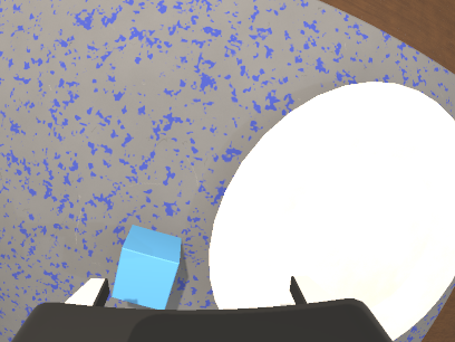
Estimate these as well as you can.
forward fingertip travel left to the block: 49 millimetres.
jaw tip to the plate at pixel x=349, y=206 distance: 146 millimetres.
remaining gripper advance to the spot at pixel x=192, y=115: 89 millimetres.
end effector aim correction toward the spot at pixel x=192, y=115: 4 millimetres to the left and 74 millimetres up.
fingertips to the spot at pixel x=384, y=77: 201 millimetres.
